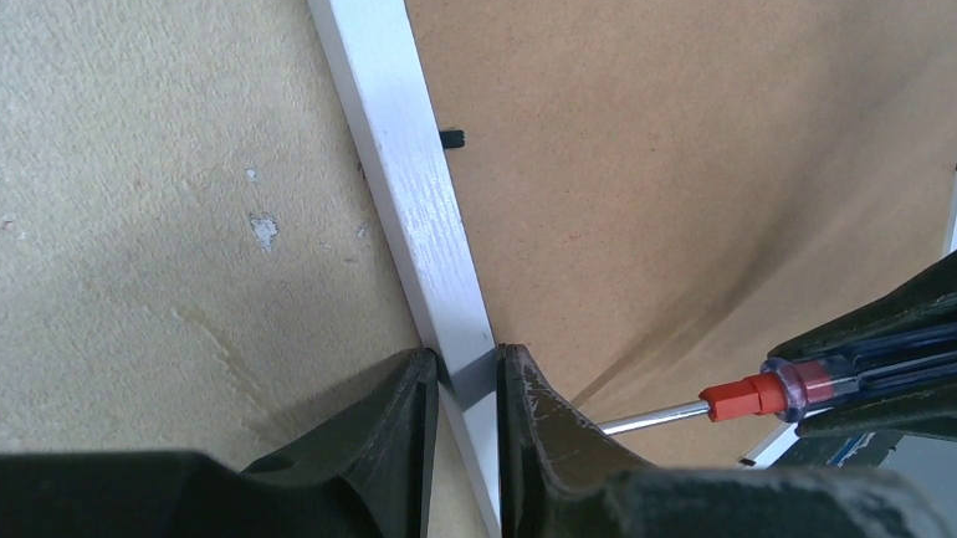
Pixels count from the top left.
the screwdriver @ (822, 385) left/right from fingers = Right 11.0 cm
